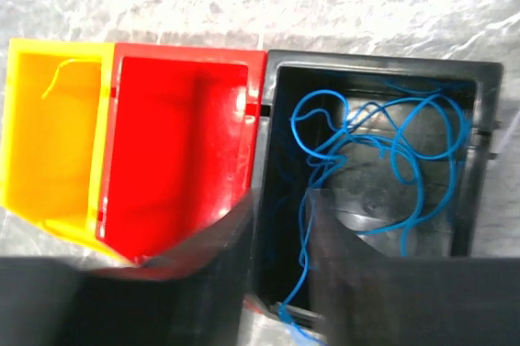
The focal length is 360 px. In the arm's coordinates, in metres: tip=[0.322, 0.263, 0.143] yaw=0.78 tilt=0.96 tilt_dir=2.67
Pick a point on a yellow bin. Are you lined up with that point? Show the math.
Yellow bin: pixel (66, 171)
Spot straight below the gripper: (362, 180)
Error right in the image ≈ -0.281 m
Error up in the image ≈ 0.003 m
Image right, in the arm's axes = (cos(yaw), sin(yaw)) = (cos(0.78), sin(0.78)) = (0.711, 0.703)
Image up, in the arm's axes = (-sin(yaw), cos(yaw)) = (-0.703, 0.711)
Move = error right × image right + error up × image up = -0.281 × (0.711, 0.703) + 0.003 × (-0.703, 0.711) = (-0.202, -0.195) m
Target = tip + move = (0.322, 0.263) + (-0.202, -0.195) = (0.120, 0.068) m
Distance to move = √((-0.202)² + (-0.195)²) = 0.281 m
Lined up (within 0.02 m)? 0.281 ≥ 0.02, so no
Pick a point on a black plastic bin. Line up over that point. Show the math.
Black plastic bin: pixel (362, 77)
Spot straight below the gripper: (362, 180)
Error right in the image ≈ 0.017 m
Error up in the image ≈ 0.059 m
Image right, in the arm's axes = (cos(yaw), sin(yaw)) = (cos(0.78), sin(0.78)) = (0.711, 0.703)
Image up, in the arm's axes = (-sin(yaw), cos(yaw)) = (-0.703, 0.711)
Move = error right × image right + error up × image up = 0.017 × (0.711, 0.703) + 0.059 × (-0.703, 0.711) = (-0.029, 0.054) m
Target = tip + move = (0.322, 0.263) + (-0.029, 0.054) = (0.293, 0.317) m
Distance to move = √((-0.029)² + 0.054²) = 0.061 m
Lined up already (within 0.02 m)? 0.061 ≥ 0.02, so no
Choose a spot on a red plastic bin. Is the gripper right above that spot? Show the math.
Red plastic bin: pixel (185, 107)
Spot straight below the gripper: (362, 180)
Error right in the image ≈ -0.150 m
Error up in the image ≈ 0.059 m
Image right, in the arm's axes = (cos(yaw), sin(yaw)) = (cos(0.78), sin(0.78)) = (0.711, 0.703)
Image up, in the arm's axes = (-sin(yaw), cos(yaw)) = (-0.703, 0.711)
Move = error right × image right + error up × image up = -0.150 × (0.711, 0.703) + 0.059 × (-0.703, 0.711) = (-0.148, -0.064) m
Target = tip + move = (0.322, 0.263) + (-0.148, -0.064) = (0.174, 0.199) m
Distance to move = √((-0.148)² + (-0.064)²) = 0.161 m
Lined up (within 0.02 m)? 0.161 ≥ 0.02, so no
